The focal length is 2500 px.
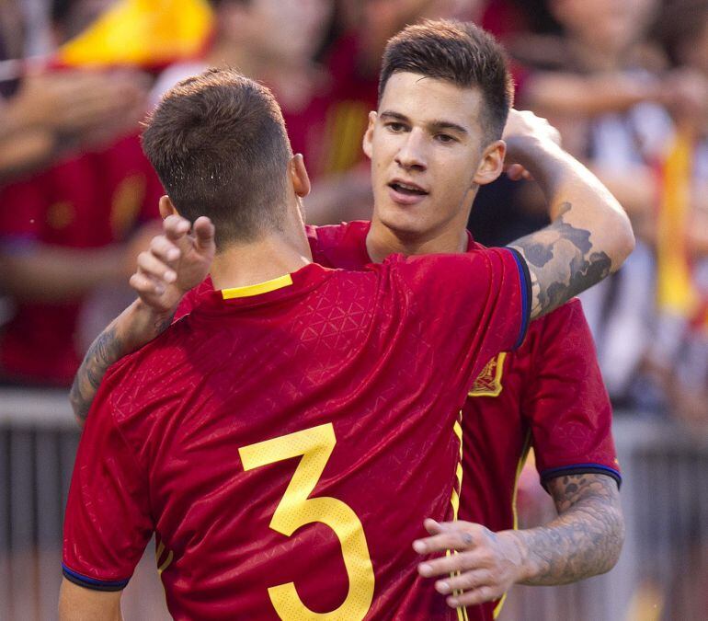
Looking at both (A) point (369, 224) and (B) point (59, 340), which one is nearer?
(A) point (369, 224)

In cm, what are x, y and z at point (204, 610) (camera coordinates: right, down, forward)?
(-34, 68, 565)

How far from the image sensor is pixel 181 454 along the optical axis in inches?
219

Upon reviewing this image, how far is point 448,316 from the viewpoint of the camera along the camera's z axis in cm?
567

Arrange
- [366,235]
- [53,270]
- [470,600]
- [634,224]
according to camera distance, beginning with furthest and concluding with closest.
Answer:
[634,224] → [53,270] → [366,235] → [470,600]

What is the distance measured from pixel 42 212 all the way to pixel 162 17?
4.67ft

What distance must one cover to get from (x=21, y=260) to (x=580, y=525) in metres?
6.37

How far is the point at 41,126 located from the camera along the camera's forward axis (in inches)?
491

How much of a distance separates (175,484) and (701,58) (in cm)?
1390

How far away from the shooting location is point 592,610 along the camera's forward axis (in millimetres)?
15930

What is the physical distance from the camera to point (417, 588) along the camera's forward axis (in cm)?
565

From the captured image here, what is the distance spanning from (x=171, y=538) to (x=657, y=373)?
11.9 meters

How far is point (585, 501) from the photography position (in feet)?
21.5

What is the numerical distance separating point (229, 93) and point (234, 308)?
0.53 metres

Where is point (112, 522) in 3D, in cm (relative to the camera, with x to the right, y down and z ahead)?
(-54, 48, 563)

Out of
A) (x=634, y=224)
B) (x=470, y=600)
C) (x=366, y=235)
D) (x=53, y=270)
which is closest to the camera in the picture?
(x=470, y=600)

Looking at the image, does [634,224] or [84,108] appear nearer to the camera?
[84,108]

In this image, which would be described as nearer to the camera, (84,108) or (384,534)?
(384,534)

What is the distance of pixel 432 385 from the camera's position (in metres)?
5.68

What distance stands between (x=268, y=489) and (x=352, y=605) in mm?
318

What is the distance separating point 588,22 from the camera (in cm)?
1720

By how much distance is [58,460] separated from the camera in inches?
492

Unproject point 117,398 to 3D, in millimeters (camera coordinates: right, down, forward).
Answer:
(-530, 198, 5598)
